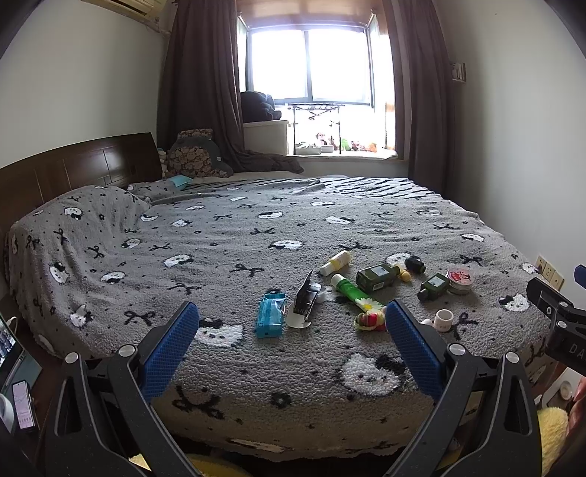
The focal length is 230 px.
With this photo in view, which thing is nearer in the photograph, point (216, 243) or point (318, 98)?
point (216, 243)

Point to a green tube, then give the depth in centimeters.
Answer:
(351,294), 40.6 centimeters

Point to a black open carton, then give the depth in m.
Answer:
[307,296], 0.395 m

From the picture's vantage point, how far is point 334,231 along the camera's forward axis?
27.15 inches

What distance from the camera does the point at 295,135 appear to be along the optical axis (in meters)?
1.86

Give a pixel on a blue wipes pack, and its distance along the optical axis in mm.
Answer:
[270, 320], 350 mm

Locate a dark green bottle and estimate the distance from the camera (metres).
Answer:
[379,277], 0.422 metres

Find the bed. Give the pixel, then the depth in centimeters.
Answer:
[219, 236], 70.8 centimeters

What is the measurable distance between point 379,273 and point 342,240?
21.2 centimetres

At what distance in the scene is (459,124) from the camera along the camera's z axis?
4.620 ft

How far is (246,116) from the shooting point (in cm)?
167.0

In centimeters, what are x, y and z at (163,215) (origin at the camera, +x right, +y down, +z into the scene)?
(-58.8, -10.4, 92.3)

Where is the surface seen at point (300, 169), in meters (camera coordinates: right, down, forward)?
(0.058, -0.552, 1.774)

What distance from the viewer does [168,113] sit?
5.076 ft

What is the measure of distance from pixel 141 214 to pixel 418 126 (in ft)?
6.46

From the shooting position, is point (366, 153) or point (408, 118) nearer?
point (408, 118)

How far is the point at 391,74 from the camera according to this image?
1486mm

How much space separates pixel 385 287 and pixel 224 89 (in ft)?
5.73

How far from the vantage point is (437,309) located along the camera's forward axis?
0.35 meters

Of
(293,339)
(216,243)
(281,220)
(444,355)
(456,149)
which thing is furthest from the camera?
(456,149)

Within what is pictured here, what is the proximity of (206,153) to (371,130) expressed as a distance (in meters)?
1.76

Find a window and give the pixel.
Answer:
(310,67)

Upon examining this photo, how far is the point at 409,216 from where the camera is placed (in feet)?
2.51
